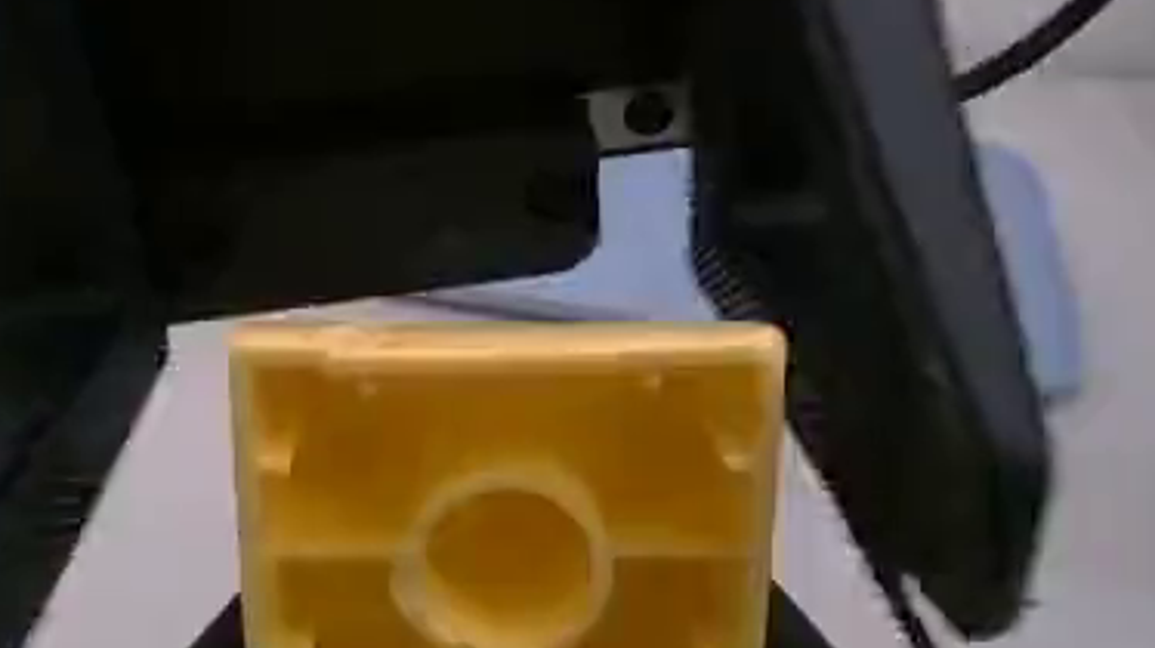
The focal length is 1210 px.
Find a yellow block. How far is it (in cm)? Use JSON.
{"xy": [508, 523], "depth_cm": 7.1}
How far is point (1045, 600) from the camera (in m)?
0.448
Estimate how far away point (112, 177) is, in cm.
12.5
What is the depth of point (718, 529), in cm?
7.1
